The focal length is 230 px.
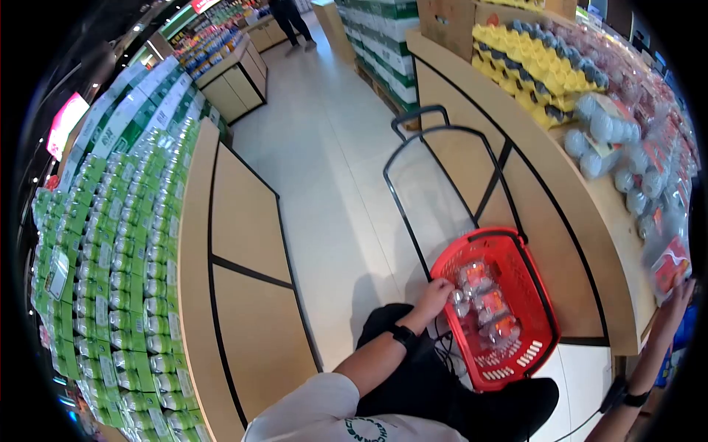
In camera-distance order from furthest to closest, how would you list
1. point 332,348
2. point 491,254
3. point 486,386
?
point 332,348
point 491,254
point 486,386

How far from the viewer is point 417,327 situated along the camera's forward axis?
0.454 m

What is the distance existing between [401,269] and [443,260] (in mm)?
345

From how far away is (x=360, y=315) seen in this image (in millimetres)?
923

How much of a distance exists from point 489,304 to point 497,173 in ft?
1.414

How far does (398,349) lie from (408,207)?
31.58 inches

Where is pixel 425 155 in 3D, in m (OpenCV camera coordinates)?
(0.343, -0.395, 1.143)

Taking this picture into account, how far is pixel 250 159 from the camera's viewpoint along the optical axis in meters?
1.498

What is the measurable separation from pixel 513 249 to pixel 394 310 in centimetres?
40.8

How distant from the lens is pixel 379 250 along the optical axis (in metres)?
1.006

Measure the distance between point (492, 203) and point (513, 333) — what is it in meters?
0.459

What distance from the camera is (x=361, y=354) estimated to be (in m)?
0.430

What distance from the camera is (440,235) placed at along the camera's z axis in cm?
98.7

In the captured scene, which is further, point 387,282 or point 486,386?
point 387,282

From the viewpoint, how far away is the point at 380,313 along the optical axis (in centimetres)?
59.7

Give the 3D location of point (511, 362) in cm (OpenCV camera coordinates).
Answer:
(48.4, 43.3, 51.6)

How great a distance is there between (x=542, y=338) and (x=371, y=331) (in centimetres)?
54.4

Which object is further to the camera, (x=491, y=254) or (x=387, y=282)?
(x=387, y=282)

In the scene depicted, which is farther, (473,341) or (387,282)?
(387,282)

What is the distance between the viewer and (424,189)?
1.121m

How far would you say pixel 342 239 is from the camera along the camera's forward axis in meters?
1.057

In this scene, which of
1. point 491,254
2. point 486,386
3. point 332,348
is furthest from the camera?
point 332,348

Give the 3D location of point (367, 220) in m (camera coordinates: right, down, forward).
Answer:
(0.028, -0.036, 1.060)
